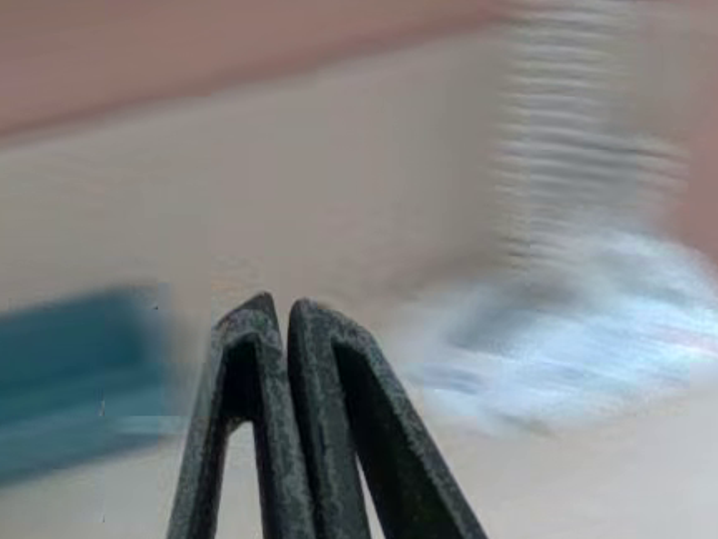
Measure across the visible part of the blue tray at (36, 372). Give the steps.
True size ≈ 7.6 cm
Opposite edges: (21, 310), (60, 470)
Size in pixels = √((60 - 21)² + (470 - 310)²) = 165 px
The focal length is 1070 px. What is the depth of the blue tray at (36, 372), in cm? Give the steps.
Distance from the camera = focal length · true size / size in pixels = 1070 · 7.6 / 165 = 49.3 cm
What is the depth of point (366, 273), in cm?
53.8
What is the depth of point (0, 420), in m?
0.492
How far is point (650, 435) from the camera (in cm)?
47.9
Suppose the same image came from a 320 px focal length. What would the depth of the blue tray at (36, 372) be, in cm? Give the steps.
Distance from the camera = focal length · true size / size in pixels = 320 · 7.6 / 165 = 14.7 cm
